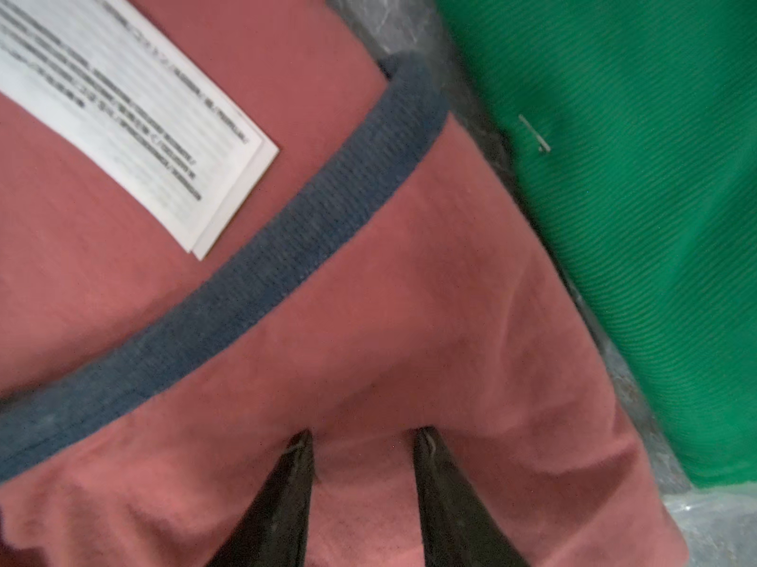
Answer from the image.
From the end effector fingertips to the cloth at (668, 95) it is 13 centimeters.
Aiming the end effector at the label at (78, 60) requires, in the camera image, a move up.
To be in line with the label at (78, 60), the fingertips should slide 6 centimeters left.
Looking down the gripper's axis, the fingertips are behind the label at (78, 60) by 2 centimeters.
